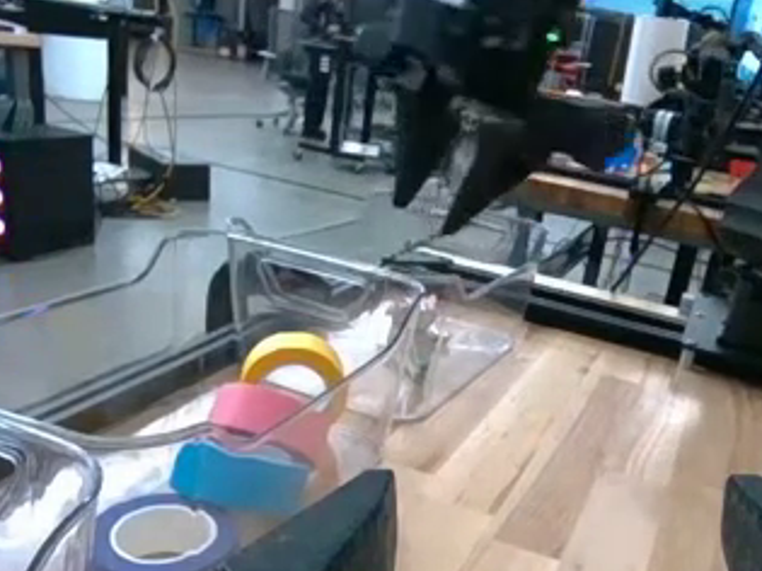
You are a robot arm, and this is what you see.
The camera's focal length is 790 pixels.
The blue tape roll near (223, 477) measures 2.7cm across.
